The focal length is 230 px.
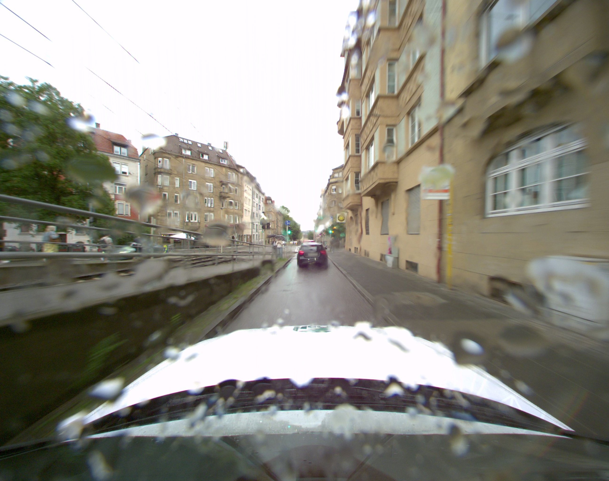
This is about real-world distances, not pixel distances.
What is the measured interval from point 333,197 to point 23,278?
174ft

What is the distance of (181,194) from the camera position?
46.8m

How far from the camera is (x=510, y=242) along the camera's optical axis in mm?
4859

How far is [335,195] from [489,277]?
48.9m

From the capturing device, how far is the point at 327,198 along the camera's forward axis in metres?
60.5

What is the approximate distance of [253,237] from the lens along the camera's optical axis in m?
74.8

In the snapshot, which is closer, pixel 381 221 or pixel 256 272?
pixel 256 272

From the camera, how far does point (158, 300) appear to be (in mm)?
3223

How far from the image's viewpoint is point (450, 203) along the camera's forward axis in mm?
6923

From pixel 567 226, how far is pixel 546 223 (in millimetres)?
355

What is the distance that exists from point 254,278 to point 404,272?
6.37m

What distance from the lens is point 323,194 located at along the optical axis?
71026 millimetres

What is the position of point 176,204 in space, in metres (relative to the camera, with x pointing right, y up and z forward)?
(-26.90, 7.01, 46.16)

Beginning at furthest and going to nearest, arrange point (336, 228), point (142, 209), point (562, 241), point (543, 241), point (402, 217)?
point (142, 209)
point (336, 228)
point (402, 217)
point (543, 241)
point (562, 241)

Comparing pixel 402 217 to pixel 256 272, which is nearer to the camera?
pixel 256 272

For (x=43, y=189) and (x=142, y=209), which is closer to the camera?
(x=43, y=189)

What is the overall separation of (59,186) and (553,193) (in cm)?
3089

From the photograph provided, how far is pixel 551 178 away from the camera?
421cm

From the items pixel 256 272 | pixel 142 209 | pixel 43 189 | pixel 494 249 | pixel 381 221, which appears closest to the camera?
pixel 494 249

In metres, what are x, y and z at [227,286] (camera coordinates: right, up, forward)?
(-2.05, -1.19, 5.74)

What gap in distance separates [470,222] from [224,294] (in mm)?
6618

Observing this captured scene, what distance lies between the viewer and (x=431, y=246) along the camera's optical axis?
798 cm

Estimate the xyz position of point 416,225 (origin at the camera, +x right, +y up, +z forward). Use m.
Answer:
(4.42, 0.57, 9.33)
